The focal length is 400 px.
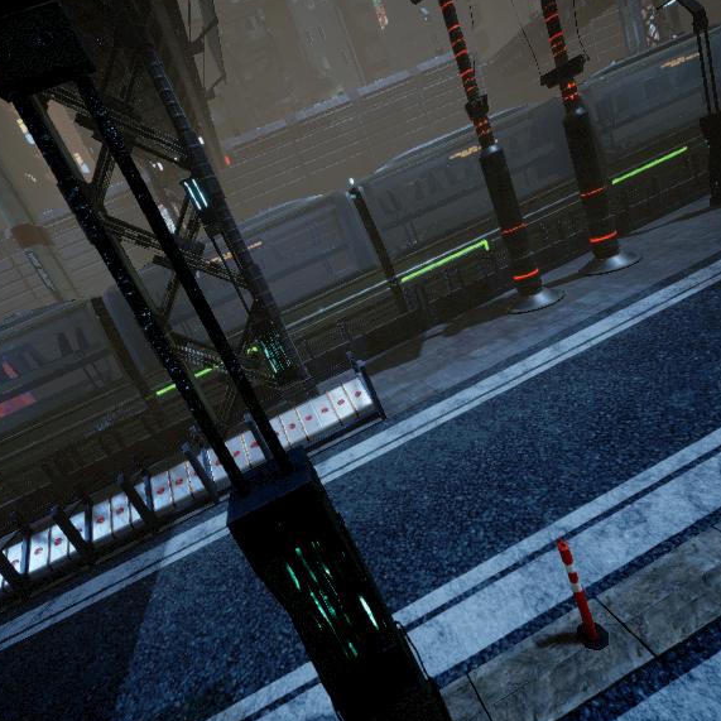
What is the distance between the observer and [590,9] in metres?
26.9

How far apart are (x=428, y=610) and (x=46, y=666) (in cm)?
529

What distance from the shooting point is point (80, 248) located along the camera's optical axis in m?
31.0

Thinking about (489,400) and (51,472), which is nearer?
(489,400)

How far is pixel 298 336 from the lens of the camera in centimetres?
1263

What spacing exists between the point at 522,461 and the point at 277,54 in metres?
49.2

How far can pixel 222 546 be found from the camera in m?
6.26

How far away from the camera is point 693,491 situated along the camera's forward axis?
162 inches

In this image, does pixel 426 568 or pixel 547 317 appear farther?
pixel 547 317

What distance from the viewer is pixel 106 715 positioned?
14.1 ft

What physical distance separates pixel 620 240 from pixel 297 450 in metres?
14.0

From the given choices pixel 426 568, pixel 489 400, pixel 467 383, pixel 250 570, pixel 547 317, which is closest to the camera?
pixel 426 568

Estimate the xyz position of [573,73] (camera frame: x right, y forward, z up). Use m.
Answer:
(4.93, 9.37, 6.64)

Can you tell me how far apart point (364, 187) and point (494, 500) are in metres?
17.9

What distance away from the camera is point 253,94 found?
42.7 meters

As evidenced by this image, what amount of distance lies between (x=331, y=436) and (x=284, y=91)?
150 ft

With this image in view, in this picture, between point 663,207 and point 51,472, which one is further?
point 663,207

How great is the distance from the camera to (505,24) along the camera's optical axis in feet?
223

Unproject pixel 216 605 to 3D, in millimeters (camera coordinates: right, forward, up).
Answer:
(-1837, 5158, -3111)

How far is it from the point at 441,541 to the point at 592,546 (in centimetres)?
152

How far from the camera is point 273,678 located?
3.98 metres

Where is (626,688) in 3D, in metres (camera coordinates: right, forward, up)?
(1.86, 2.96, -2.29)

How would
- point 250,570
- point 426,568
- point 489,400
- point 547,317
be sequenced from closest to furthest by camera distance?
point 426,568 → point 250,570 → point 489,400 → point 547,317
